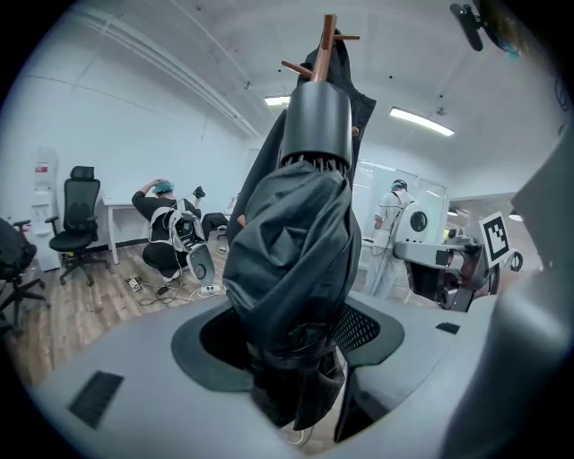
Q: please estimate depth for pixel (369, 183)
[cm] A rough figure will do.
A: 288 cm.
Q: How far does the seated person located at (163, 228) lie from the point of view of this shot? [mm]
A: 1014 mm.
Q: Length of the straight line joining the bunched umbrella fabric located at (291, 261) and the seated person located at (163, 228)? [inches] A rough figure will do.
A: 59 in.
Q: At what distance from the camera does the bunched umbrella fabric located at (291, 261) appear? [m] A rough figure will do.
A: 0.07 m.
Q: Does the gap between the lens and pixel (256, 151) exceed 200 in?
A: Nope.
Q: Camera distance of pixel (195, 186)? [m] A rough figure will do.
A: 2.46 m.
